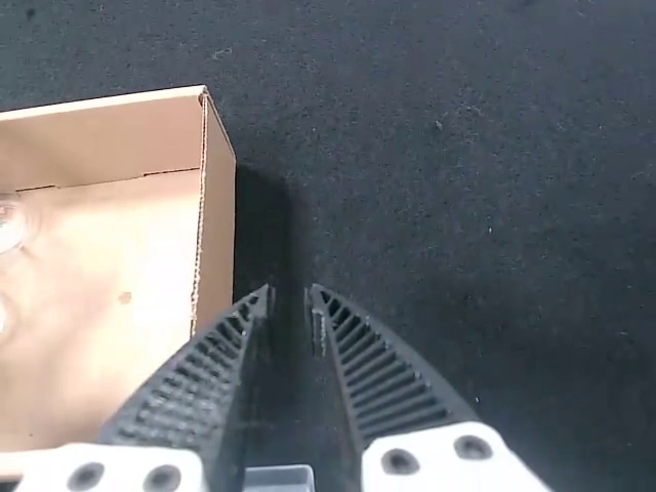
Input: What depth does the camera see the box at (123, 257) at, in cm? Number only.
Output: 22.1
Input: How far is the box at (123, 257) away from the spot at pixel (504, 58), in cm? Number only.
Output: 23.0
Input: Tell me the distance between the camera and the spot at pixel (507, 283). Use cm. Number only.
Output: 20.2
